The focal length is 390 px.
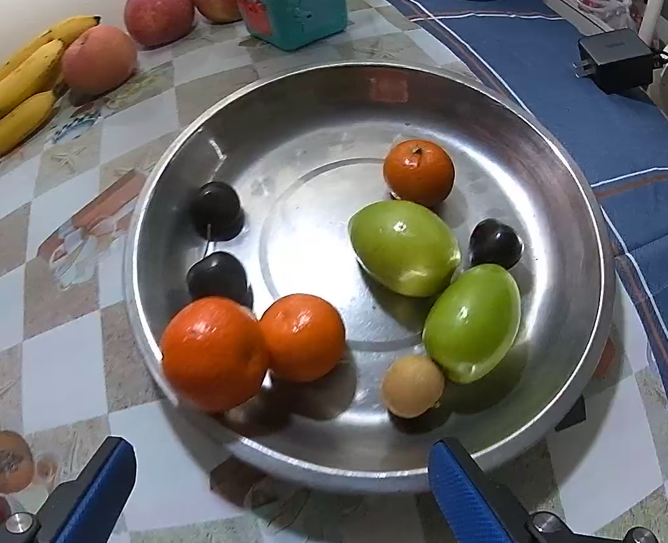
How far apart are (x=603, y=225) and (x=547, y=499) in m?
0.13

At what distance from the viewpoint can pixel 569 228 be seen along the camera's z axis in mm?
174

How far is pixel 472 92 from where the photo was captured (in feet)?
0.68

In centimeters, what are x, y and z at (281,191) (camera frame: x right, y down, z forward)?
(-2.8, -4.6, 21.8)

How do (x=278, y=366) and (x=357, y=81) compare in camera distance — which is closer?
(x=278, y=366)

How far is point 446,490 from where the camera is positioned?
93 mm

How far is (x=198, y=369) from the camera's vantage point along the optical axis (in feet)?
0.39

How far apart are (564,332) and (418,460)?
3.48 inches

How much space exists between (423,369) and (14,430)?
22.8 cm

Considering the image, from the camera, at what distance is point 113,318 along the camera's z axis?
0.19m

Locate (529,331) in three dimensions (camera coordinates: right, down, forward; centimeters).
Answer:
(9.3, 2.5, 16.8)

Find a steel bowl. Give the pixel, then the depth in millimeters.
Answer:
[582,251], 163 millimeters

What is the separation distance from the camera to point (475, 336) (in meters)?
0.14

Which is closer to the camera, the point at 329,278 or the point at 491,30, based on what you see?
the point at 329,278

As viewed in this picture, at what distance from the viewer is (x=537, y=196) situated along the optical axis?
0.634ft

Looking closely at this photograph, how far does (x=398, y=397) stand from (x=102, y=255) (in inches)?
7.37

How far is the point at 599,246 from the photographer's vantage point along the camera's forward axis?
155 millimetres

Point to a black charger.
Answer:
(617, 61)

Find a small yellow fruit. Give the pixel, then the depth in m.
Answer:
(412, 385), 0.143 m

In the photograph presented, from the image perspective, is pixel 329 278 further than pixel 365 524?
Yes
